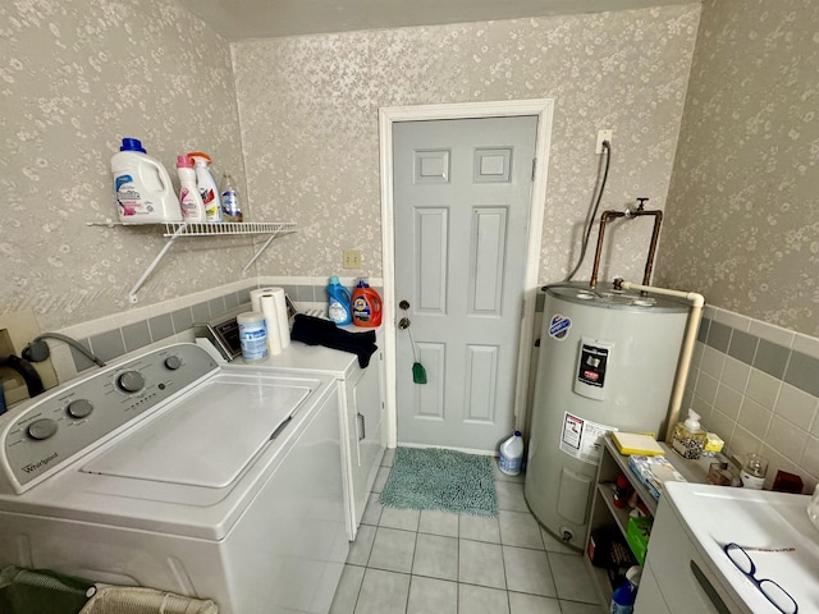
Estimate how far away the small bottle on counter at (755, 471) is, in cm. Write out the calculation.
Endpoints: (753, 453), (753, 489)
Actual span ~ 11.3 cm
Span in the image = 489 - 453 = 36 px
Focal length ~ 320 px
Depth = focal length * actual span / span in the image = 320 * 11.3 / 36 = 100.4 cm
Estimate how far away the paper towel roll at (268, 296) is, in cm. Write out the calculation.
Endpoints: (250, 300), (276, 300)
Actual span ~ 12.0 cm
Span in the image = 276 - 250 = 26 px
Depth = focal length * actual span / span in the image = 320 * 12.0 / 26 = 147.7 cm
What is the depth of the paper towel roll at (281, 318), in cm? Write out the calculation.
Endpoints: (277, 287), (288, 346)
Actual span ~ 28.8 cm
Span in the image = sqrt((288 - 277)**2 + (346 - 287)**2) = 60 px
Depth = focal length * actual span / span in the image = 320 * 28.8 / 60 = 153.6 cm
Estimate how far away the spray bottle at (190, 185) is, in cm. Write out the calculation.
Endpoints: (181, 155), (196, 223)
Actual span ~ 25.8 cm
Span in the image = sqrt((196 - 181)**2 + (223 - 155)**2) = 70 px
Depth = focal length * actual span / span in the image = 320 * 25.8 / 70 = 117.9 cm
